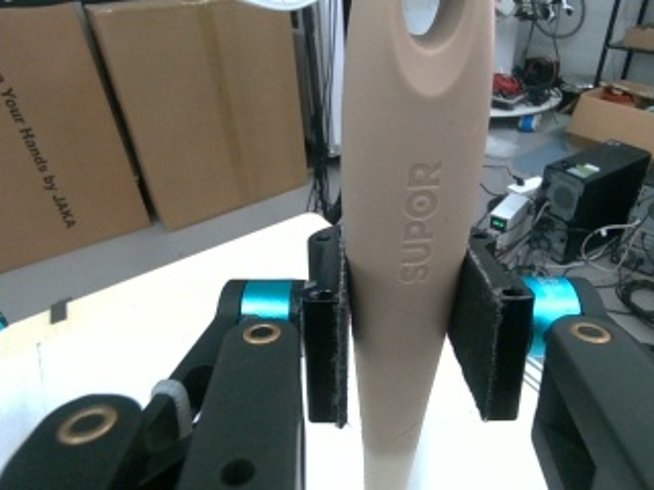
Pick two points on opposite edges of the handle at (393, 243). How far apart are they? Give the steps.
Actual size ≈ 2.4 cm
Endpoints: (344, 241), (467, 246)
Size in pixels = √((467 - 344)² + (246 - 241)²) = 123 px
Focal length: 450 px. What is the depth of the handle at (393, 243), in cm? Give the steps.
Depth = focal length × actual size / size in pixels = 450 × 2.4 / 123 = 8.8 cm
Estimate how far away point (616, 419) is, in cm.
5.2
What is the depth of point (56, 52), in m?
1.53
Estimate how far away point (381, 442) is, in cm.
13.9
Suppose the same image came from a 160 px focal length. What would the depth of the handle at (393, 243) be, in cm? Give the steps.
Depth = focal length × actual size / size in pixels = 160 × 2.4 / 123 = 3.1 cm
